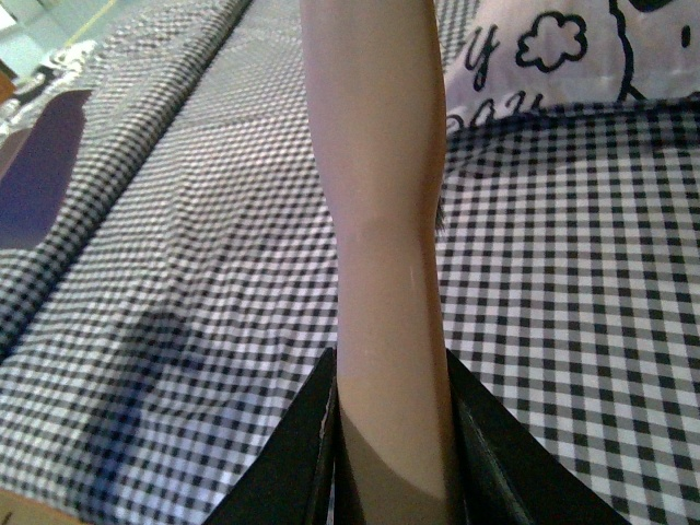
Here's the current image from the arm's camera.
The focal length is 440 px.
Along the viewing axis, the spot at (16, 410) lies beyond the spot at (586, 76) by 9 centimeters.
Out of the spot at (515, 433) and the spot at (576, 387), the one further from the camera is the spot at (576, 387).
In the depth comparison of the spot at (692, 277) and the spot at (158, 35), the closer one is the spot at (692, 277).
